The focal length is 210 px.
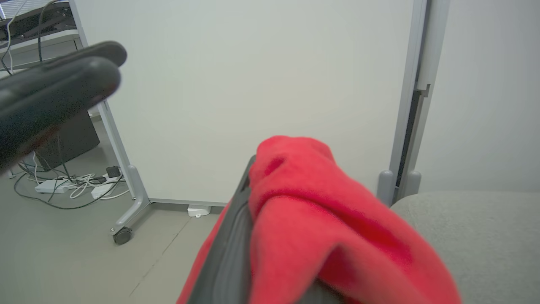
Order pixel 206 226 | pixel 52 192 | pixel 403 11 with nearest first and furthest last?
pixel 403 11 → pixel 206 226 → pixel 52 192

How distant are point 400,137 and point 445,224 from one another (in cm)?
35.5

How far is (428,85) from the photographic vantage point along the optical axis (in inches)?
20.76

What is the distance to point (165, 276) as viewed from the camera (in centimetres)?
64.5

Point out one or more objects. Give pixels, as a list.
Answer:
- cloth (321,220)

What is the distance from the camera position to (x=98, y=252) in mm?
750

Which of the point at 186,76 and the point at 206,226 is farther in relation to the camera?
the point at 206,226

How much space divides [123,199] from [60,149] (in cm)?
103.0

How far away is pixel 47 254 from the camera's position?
0.749 m

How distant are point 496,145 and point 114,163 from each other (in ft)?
6.826

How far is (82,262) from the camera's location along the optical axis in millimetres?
713

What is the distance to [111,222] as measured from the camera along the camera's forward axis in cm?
89.8

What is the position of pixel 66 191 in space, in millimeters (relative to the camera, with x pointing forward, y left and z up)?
(1170, 1186, -239)

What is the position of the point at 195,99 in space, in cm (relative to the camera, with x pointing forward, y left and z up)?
(67.0, 23.6, 16.8)

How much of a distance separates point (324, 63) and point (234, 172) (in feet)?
1.540

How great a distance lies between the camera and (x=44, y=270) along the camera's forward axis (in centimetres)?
68.5

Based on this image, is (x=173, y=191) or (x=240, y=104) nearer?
(x=240, y=104)

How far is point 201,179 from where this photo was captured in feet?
2.657
